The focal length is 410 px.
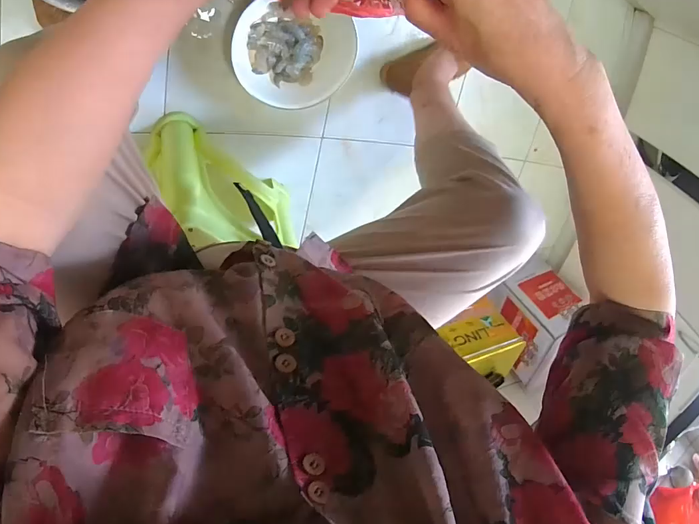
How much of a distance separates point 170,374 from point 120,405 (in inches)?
1.52

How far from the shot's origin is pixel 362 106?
741 mm

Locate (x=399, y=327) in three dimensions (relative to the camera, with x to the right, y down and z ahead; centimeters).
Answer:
(3.5, 4.6, 28.4)

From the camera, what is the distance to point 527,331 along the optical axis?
1057mm

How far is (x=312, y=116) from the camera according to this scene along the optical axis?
71.1 centimetres

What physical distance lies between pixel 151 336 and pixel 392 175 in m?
0.739

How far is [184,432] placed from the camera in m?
0.178

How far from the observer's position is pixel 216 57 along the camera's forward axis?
0.598 meters

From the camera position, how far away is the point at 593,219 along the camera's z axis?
9.17 inches

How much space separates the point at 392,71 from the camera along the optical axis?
71.0cm

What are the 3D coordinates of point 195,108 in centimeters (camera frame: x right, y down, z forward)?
(-25.5, -26.0, 62.1)

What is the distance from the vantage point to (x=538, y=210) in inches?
18.70

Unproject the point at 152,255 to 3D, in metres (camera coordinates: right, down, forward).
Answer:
(-0.166, -0.005, 0.319)

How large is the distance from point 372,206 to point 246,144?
1.068 feet

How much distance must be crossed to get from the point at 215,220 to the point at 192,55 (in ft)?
1.041

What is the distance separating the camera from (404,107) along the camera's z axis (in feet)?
2.532

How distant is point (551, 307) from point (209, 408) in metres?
1.066

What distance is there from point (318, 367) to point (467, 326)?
2.254 feet
